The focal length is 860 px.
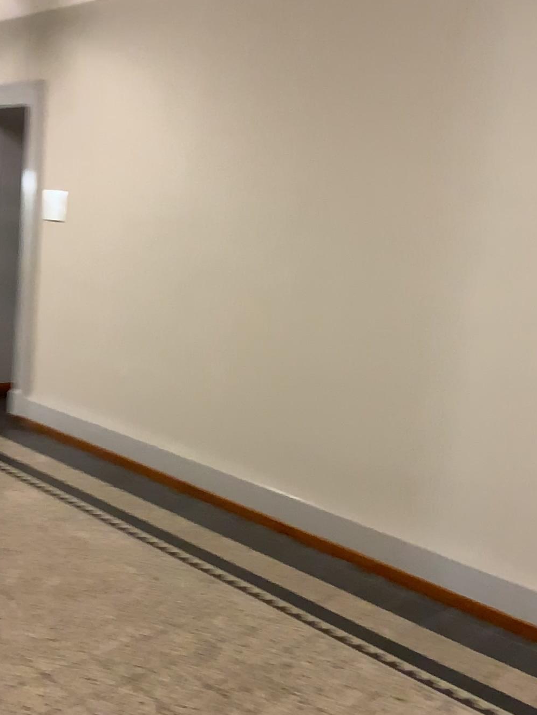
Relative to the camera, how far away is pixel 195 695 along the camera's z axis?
295cm

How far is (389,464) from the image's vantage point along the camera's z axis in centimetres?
418

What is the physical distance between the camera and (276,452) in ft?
15.5

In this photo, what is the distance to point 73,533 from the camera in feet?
14.0

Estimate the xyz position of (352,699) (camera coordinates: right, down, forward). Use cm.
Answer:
(29, 117, 301)

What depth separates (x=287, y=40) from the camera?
454cm

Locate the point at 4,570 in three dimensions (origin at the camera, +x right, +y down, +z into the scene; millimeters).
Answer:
(-1146, 922, 3797)

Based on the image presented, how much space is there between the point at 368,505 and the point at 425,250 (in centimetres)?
128

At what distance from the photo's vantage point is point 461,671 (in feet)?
10.7

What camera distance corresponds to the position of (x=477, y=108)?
147 inches

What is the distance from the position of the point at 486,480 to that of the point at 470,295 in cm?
82

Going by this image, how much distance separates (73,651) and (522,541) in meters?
1.87

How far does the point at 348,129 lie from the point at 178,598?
2.37 m

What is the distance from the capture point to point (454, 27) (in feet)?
12.5

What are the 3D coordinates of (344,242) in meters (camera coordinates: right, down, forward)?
(0.38, -0.58, 4.32)

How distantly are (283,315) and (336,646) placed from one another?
187 centimetres

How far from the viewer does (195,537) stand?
4.39 m
